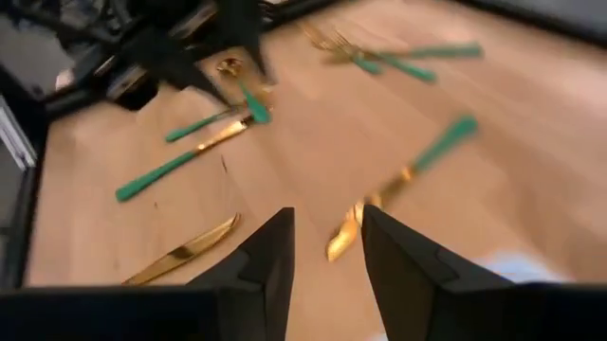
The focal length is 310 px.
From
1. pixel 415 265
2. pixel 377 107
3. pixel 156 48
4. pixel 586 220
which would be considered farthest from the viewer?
pixel 377 107

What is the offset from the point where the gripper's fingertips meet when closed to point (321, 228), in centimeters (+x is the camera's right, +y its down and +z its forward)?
(0.7, 3.7, 18.6)

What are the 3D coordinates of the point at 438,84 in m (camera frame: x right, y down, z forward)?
(0.177, -0.112, 0.401)

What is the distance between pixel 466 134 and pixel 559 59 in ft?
0.618

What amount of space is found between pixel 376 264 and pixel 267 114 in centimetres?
35.6

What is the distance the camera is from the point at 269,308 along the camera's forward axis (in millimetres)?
60

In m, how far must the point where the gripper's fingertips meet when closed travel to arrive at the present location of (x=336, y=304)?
0.165

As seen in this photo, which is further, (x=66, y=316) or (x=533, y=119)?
(x=533, y=119)

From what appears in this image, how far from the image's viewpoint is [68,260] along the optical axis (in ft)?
1.063

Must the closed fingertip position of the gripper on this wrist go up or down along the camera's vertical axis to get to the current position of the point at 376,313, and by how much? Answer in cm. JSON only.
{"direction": "down", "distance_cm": 9.2}

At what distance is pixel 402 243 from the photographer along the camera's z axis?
0.251ft

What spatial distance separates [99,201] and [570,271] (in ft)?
1.563

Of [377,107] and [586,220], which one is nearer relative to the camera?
[586,220]

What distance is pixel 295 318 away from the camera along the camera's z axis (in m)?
0.246

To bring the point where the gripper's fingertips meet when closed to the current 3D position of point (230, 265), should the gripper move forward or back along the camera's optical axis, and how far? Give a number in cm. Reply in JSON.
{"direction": "back", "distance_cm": 4.5}

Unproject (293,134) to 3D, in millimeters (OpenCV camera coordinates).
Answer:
(-13, -45, 389)

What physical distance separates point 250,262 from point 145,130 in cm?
45.6

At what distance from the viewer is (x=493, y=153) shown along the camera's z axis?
1.033 ft

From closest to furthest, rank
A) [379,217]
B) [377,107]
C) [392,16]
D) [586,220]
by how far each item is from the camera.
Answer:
[379,217] < [586,220] < [377,107] < [392,16]

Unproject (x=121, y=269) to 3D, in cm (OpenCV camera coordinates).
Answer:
(-18.1, 9.9, 30.5)

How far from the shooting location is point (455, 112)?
363mm

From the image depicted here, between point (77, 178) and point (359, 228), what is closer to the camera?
point (359, 228)

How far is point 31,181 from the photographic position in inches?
16.47

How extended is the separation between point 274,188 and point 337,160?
0.251 ft

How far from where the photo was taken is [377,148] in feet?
1.144

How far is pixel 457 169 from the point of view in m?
0.311

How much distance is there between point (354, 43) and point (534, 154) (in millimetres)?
317
